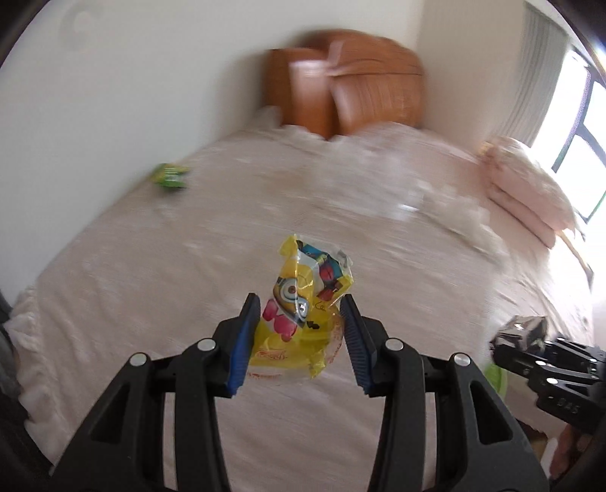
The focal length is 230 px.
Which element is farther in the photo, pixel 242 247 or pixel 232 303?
pixel 242 247

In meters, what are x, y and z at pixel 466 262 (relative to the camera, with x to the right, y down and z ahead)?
(0.246, 0.024, 0.277)

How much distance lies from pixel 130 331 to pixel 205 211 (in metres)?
0.189

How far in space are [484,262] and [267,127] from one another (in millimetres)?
500

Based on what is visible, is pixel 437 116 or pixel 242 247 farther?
pixel 437 116

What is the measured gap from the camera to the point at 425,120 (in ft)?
4.639

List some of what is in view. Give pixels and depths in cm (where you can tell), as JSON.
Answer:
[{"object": "green wrapper", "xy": [170, 177], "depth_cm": 32.4}, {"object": "window", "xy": [583, 151]}, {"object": "bed", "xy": [264, 211], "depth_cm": 30.8}, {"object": "wooden headboard", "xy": [378, 98], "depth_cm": 67.7}, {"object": "yellow cartoon snack wrapper", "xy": [303, 302], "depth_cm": 10.4}]

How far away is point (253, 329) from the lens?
3.82 inches

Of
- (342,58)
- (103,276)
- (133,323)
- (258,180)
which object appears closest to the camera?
(133,323)

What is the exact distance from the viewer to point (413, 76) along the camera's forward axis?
3.101ft

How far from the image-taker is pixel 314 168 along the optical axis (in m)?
0.338

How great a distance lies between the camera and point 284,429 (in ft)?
0.505

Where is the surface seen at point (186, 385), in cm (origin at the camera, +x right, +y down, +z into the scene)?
(-3.3, 4.1, 5.4)

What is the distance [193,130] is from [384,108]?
701 millimetres

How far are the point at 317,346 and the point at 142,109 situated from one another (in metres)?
0.430

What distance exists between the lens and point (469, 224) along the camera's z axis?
31.0 centimetres

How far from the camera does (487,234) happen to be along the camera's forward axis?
30.5 cm

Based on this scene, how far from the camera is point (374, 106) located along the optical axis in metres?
0.661
